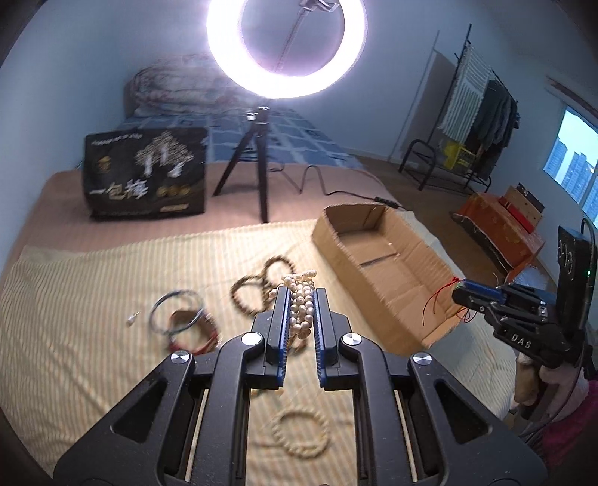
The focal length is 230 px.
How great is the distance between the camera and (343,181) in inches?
24.60

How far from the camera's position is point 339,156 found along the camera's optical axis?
2.688 ft

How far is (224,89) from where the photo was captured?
880mm

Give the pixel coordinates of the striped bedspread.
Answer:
(75, 299)

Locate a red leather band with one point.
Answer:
[194, 333]

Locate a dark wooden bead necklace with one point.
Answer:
(254, 288)

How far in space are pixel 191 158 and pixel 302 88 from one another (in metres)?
0.215

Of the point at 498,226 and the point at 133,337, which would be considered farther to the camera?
the point at 498,226

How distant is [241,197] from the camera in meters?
0.452

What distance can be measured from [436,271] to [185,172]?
456mm

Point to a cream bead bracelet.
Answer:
[301, 436]

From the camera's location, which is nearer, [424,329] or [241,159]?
[424,329]

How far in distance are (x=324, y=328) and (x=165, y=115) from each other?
114.4cm

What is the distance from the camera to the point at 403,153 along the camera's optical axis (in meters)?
2.085

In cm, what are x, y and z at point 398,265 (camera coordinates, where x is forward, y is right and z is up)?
(39.4, 18.2, -5.5)

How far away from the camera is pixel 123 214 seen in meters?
0.308

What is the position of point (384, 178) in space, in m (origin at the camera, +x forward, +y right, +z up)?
(1.708, 0.670, 0.460)

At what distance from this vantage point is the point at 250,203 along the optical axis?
1.457ft

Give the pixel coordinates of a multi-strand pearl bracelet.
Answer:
(301, 304)

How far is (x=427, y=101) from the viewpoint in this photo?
5.627 ft

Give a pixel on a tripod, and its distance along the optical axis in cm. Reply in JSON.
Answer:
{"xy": [262, 168], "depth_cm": 37.8}

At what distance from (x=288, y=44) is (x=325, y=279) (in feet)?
1.194

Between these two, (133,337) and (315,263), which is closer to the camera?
(133,337)
